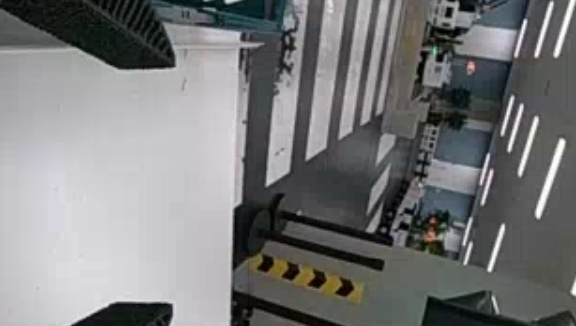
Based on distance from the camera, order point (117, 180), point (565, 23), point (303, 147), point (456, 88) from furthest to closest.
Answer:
point (456, 88) > point (565, 23) > point (303, 147) > point (117, 180)

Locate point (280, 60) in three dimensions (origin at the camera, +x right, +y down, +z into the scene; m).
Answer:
(-0.039, -0.633, 2.581)

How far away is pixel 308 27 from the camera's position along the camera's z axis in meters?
2.877

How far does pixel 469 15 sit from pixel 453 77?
5.350 meters

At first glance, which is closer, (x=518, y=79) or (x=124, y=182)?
(x=124, y=182)

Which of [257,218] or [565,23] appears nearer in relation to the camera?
[257,218]

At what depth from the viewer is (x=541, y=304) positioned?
2531mm

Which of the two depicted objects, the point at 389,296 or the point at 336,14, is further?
the point at 336,14

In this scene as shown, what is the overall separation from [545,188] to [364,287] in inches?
177.81

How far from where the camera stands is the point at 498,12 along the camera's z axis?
12.950m

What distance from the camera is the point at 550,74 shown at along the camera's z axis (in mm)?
7303

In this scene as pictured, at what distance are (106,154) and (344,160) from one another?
433.4cm

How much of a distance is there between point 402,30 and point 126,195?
21.348 feet

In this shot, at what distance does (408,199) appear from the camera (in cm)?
1131.4

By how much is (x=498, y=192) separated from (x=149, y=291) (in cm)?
1050.5

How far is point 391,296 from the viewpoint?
253.4 cm

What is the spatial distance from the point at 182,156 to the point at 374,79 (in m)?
4.922

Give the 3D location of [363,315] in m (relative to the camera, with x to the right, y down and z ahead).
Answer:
(0.493, 1.004, 2.581)

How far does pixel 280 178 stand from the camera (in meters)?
3.004

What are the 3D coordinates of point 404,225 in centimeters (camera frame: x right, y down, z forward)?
(290.2, 156.6, 984.6)

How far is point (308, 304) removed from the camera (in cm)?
272.0

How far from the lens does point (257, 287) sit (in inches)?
112.51

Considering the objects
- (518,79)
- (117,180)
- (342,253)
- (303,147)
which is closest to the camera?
(117,180)
